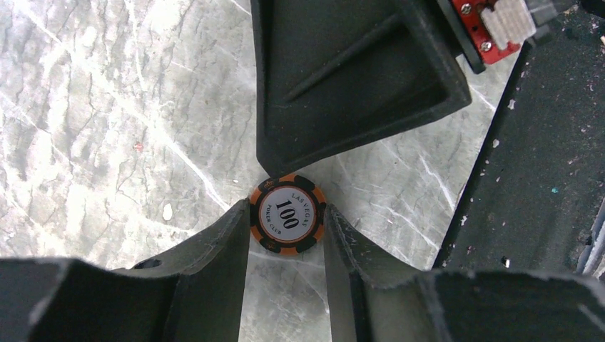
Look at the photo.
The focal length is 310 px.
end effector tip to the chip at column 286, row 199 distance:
0.5 cm.
